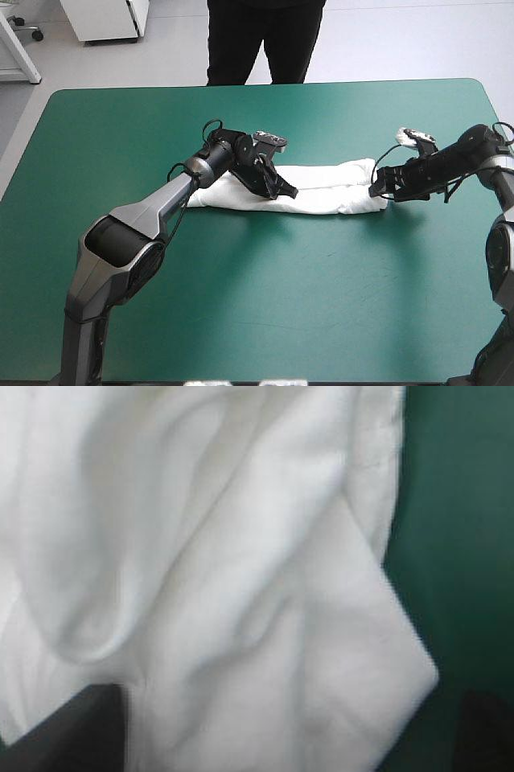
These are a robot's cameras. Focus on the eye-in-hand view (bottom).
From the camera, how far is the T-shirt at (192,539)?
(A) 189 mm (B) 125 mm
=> B
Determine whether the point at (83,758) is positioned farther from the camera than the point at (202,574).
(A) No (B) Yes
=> A
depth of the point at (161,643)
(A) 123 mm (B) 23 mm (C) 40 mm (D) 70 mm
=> A
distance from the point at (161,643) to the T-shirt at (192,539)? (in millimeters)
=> 20 mm
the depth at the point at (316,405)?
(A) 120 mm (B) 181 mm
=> A
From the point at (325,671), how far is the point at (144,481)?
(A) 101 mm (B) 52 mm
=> B
